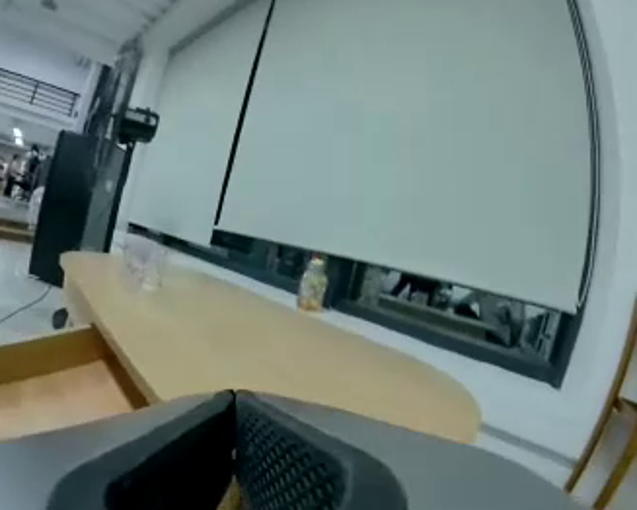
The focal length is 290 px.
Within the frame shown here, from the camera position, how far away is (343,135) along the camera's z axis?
1.314 m

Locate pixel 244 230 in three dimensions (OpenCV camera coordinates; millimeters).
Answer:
(-403, -136, 1588)

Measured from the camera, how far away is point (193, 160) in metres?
2.001

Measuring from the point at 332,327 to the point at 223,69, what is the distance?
7.172 ft

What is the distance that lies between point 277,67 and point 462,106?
1.128 metres

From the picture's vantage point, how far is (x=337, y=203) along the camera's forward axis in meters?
1.291

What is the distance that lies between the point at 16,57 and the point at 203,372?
945.1cm

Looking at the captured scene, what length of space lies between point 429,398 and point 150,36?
3.882 meters

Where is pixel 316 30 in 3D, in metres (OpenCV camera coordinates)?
(0.051, -1.280, 1.478)

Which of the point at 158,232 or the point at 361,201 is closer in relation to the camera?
the point at 361,201

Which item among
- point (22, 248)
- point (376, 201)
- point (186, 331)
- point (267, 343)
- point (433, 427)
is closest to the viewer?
point (433, 427)

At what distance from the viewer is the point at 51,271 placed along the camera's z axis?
4.615ft

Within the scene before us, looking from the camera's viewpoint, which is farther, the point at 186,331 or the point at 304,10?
the point at 304,10

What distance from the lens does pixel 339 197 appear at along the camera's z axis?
128.9 cm

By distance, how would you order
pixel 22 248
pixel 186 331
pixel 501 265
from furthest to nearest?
1. pixel 22 248
2. pixel 501 265
3. pixel 186 331

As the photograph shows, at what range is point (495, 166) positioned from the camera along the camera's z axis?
0.970 m

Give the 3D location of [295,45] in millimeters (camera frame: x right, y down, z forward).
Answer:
(-82, -1246, 1559)

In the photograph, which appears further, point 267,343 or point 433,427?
point 267,343

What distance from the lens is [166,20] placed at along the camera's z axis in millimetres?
2227

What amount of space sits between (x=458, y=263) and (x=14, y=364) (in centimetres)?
116.3

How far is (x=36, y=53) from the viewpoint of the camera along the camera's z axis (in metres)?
4.139

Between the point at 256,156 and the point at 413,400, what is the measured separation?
153.8 centimetres

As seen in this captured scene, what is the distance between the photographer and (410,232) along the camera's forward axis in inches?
43.72
